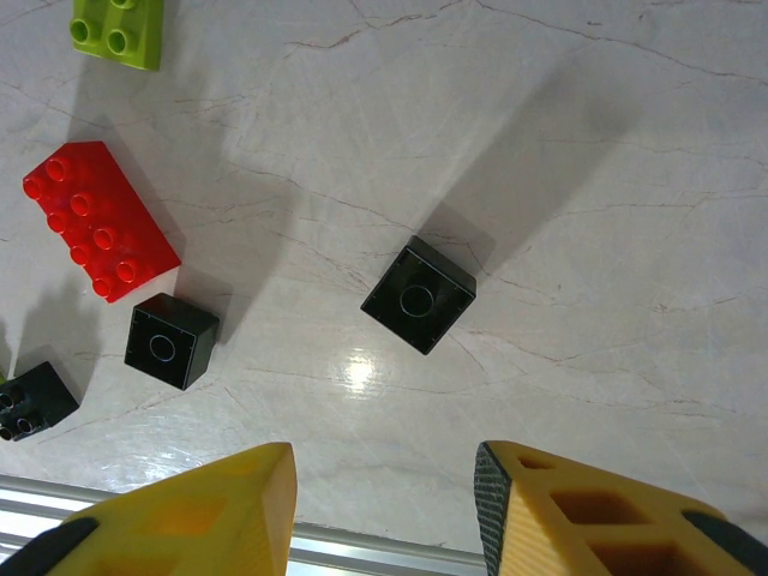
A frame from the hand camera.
Which side of the green lego seen at [117, 29], right or left as the camera sees it, would you poke so that it slides farther from the black cube seen at [417, 295]? Answer: Right.
Reading this image like a line of Arabic text, which would you reach first, the green lego seen at [117, 29] or the black cube seen at [417, 295]? Answer: The black cube.
Which way should the gripper drift, right or left, to steer clear of the red lego seen at [100, 234]? Answer: Right.
